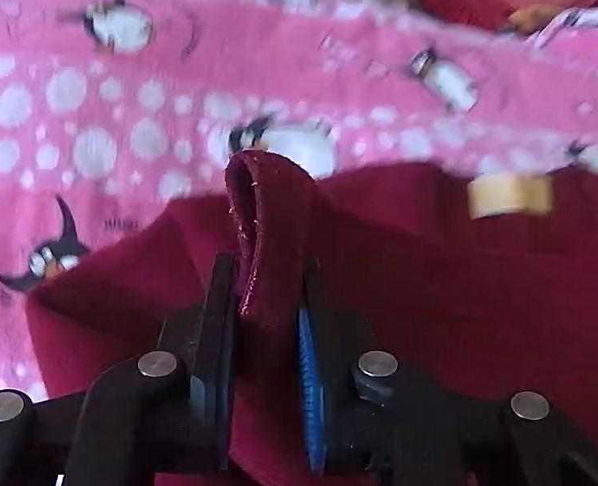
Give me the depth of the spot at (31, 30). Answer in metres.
around 0.202 m
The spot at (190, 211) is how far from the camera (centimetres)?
around 16.4 cm
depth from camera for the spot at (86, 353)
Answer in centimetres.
around 13.4 cm
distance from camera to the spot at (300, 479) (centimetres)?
around 11.1 cm
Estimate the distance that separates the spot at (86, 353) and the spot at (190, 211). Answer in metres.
around 0.059 m
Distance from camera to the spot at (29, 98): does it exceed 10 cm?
yes
